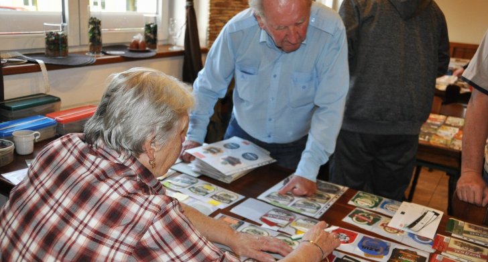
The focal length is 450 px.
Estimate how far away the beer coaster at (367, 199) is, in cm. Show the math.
Opposite edges: (352, 197), (379, 204)
Actual size ≈ 10.4 cm
Apparent size = sqrt((379 - 352)^2 + (204 - 197)^2) = 28 px
Depth = focal length * actual size / apparent size = 450 * 10.4 / 28 = 167.1 cm
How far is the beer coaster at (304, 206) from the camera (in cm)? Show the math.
Opposite edges: (294, 202), (318, 210)
Actual size ≈ 9.1 cm
Apparent size = sqrt((318 - 294)^2 + (210 - 202)^2) = 25 px
Depth = focal length * actual size / apparent size = 450 * 9.1 / 25 = 163.8 cm
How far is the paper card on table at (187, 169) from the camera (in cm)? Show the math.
Opposite edges: (172, 166), (200, 175)
Actual size ≈ 12.3 cm
Apparent size = sqrt((200 - 172)^2 + (175 - 166)^2) = 29 px
Depth = focal length * actual size / apparent size = 450 * 12.3 / 29 = 190.9 cm
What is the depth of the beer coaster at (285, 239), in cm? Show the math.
Opposite edges: (278, 233), (297, 245)
Actual size ≈ 7.1 cm
Apparent size = sqrt((297 - 278)^2 + (245 - 233)^2) = 22 px
Depth = focal length * actual size / apparent size = 450 * 7.1 / 22 = 145.2 cm
